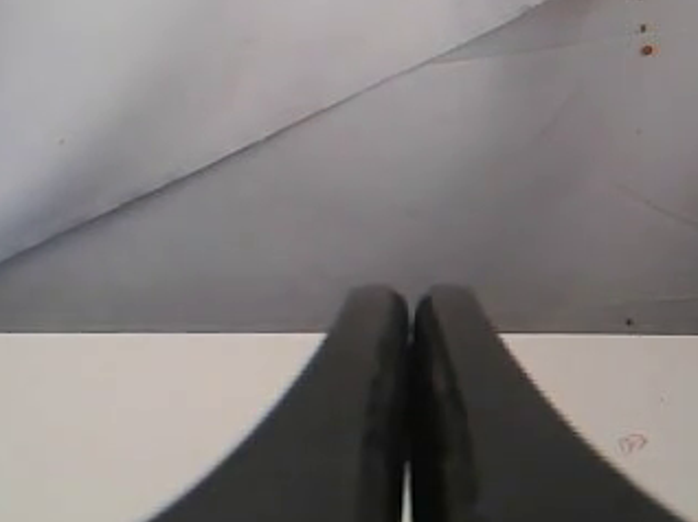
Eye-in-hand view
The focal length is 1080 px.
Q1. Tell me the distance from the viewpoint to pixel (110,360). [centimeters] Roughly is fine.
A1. 74 centimeters

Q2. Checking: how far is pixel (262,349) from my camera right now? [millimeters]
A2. 739 millimeters

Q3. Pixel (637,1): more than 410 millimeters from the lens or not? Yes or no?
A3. yes

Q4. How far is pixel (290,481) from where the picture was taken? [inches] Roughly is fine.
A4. 3 inches

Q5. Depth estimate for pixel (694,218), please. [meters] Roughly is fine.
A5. 0.95 meters

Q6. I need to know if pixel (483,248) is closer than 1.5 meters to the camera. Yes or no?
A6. yes

